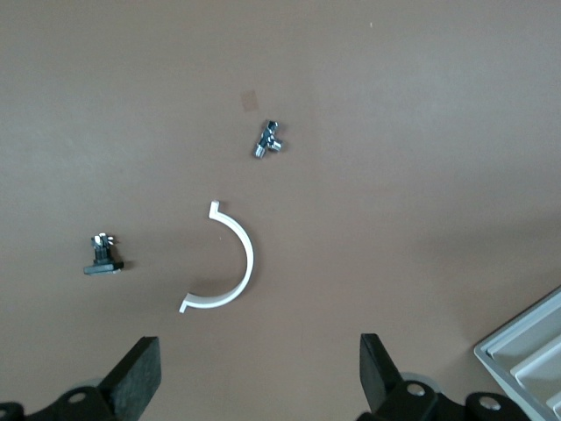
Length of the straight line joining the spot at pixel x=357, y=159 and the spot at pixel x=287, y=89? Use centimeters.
It comes to 15.3 centimeters.

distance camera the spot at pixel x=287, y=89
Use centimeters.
It's roughly 52.2 centimeters from the lens.

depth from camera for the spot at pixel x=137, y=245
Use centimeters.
That's 56.5 centimeters.

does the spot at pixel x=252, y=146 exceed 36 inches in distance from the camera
No

